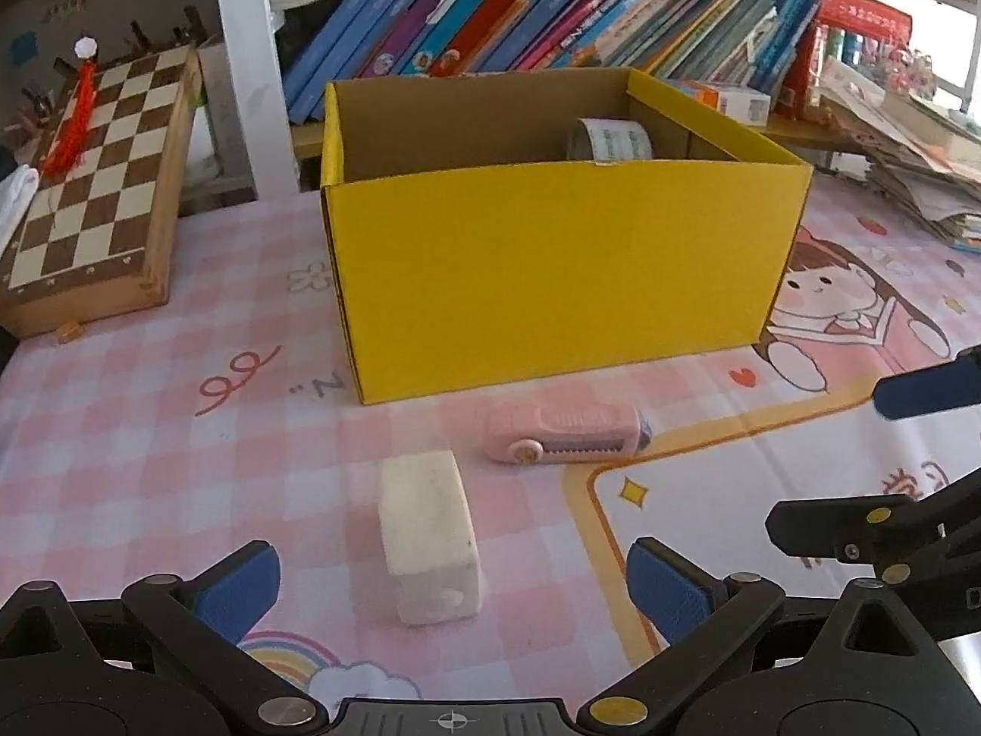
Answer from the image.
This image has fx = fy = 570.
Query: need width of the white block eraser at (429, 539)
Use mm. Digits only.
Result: 30
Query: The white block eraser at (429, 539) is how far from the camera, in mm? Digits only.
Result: 180
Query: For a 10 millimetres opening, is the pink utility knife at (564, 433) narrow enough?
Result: no
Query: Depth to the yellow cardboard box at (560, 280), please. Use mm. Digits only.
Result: 252
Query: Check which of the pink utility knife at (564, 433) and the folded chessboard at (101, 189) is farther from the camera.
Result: folded chessboard
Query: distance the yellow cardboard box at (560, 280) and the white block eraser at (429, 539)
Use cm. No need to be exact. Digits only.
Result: 14
